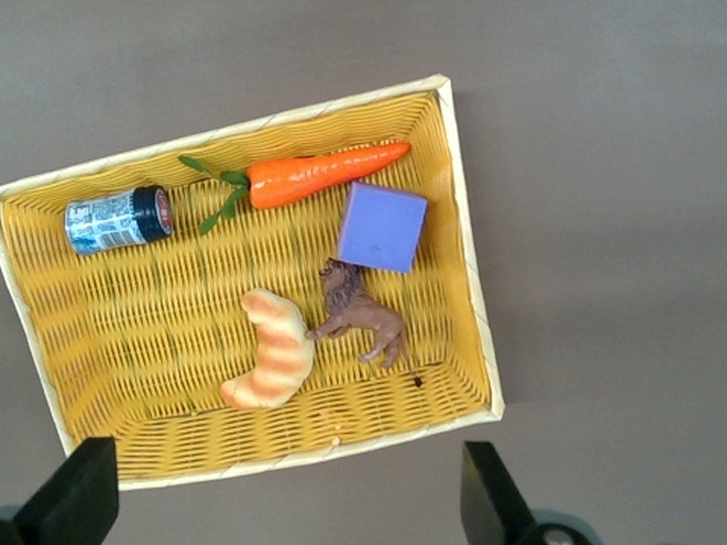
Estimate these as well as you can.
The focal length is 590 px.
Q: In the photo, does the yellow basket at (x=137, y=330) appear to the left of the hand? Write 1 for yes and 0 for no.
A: 1
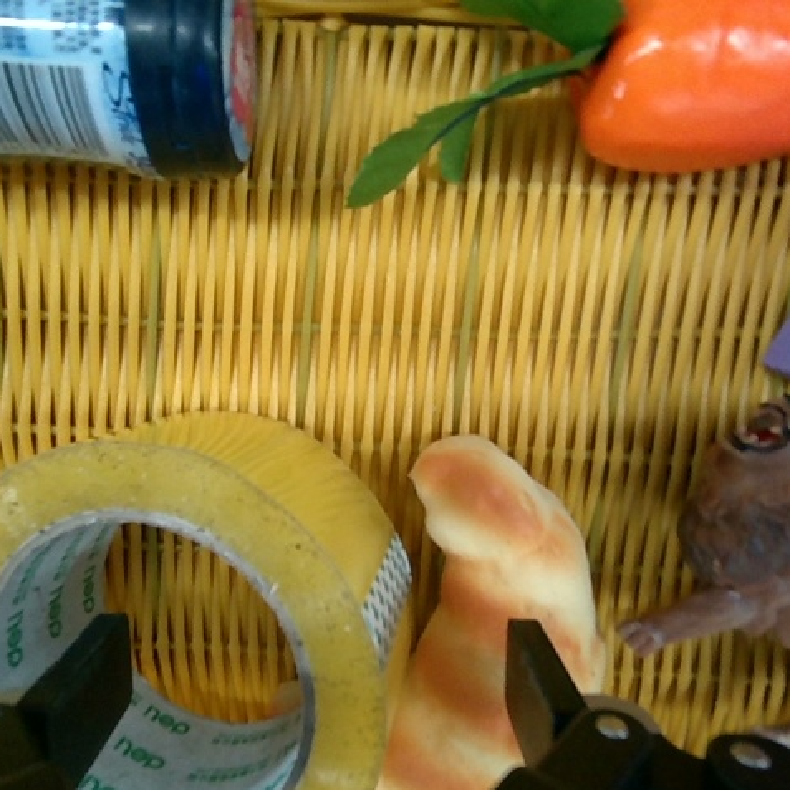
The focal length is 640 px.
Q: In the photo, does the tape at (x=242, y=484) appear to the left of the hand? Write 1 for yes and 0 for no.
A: 1
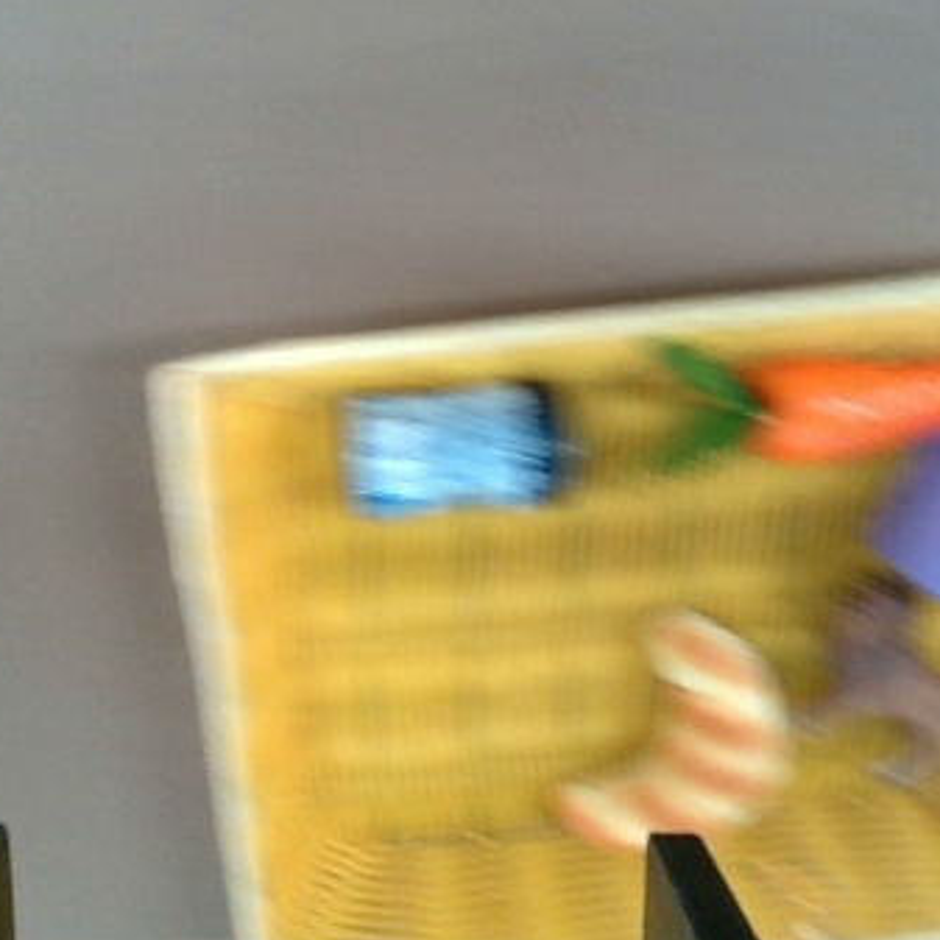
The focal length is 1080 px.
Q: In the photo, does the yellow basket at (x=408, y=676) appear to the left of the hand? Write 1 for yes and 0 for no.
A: 0
